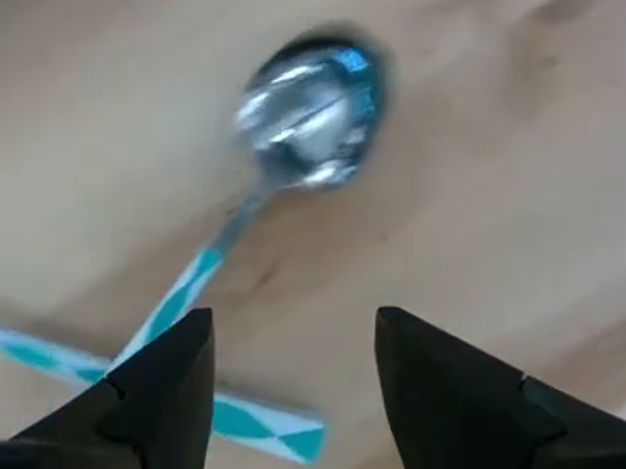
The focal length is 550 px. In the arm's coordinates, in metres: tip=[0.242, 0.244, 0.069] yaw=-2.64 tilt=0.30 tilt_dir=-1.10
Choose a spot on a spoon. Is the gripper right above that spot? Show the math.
Spoon: pixel (311, 113)
Spot straight below the gripper: (275, 285)
Error right in the image ≈ 0.011 m
Error up in the image ≈ 0.055 m
Image right, in the arm's axes = (cos(yaw), sin(yaw)) = (cos(-2.64), sin(-2.64)) = (-0.877, -0.481)
Image up, in the arm's axes = (-sin(yaw), cos(yaw)) = (0.481, -0.877)
Move = error right × image right + error up × image up = 0.011 × (-0.877, -0.481) + 0.055 × (0.481, -0.877) = (0.017, -0.054) m
Target = tip + move = (0.242, 0.244) + (0.017, -0.054) = (0.259, 0.190) m
Distance to move = √(0.017² + (-0.054)²) = 0.057 m
Lined up (within 0.02 m)? 0.057 ≥ 0.02, so no
